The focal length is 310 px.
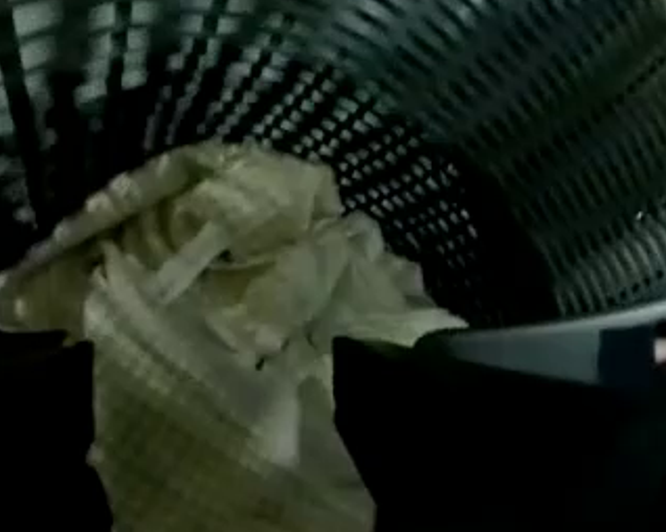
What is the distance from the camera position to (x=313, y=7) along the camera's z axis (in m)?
0.106

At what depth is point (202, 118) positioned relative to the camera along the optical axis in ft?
0.456

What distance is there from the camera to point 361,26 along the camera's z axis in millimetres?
125

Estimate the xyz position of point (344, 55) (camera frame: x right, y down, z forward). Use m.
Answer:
(0.012, -0.102, 0.138)

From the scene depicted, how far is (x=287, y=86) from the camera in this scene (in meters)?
0.148

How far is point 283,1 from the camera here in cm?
9.6

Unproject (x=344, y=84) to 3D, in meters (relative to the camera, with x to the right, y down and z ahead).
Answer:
(0.011, -0.095, 0.155)

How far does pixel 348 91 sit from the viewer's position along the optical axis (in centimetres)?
15.9

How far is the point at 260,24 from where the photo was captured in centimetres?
10.2

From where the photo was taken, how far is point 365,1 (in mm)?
113

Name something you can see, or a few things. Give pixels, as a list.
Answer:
- crumpled cream waffle-weave cloth (225, 340)
